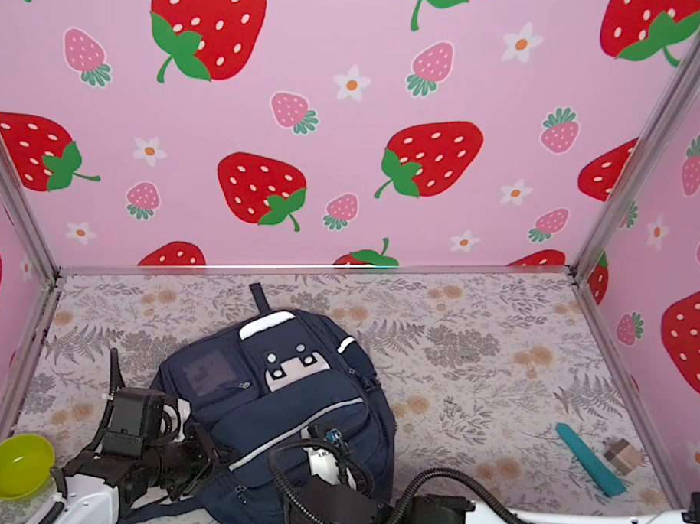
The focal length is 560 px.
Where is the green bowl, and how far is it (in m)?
(11, 466), 0.921 m
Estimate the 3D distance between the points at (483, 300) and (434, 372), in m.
0.23
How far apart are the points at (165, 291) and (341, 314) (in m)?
0.39
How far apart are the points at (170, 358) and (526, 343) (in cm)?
70.0
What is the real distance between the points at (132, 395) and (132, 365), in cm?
42.0
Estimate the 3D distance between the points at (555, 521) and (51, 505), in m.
0.47
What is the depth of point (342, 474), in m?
0.64
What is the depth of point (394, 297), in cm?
120.1
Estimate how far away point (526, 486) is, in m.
0.93
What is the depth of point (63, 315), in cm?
116.9
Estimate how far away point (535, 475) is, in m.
0.94
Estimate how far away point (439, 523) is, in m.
0.52
